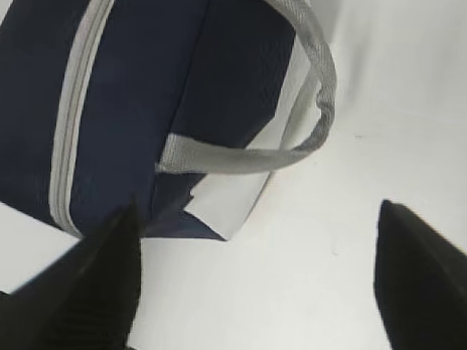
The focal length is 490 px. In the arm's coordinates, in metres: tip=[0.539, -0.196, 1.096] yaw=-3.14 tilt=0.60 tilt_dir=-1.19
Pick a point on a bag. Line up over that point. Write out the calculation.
Bag: pixel (149, 46)
Spot straight below the gripper: (339, 212)
Gap right in the image ≈ -0.081 m
Gap up in the image ≈ 0.088 m
Image right, in the arm's axes = (cos(yaw), sin(yaw)) = (cos(-3.14), sin(-3.14)) = (-1.000, -0.002)
Image up, in the arm's axes = (-sin(yaw), cos(yaw)) = (0.002, -1.000)
Move = gap right × image right + gap up × image up = -0.081 × (-1.000, -0.002) + 0.088 × (0.002, -1.000) = (0.081, -0.088) m
New position = tip + move = (0.539, -0.196) + (0.081, -0.088) = (0.620, -0.284) m
Length of the move = √(0.081² + (-0.088)²) = 0.120 m
Lined up before moving (within 0.02 m)? 0.120 ≥ 0.02, so no
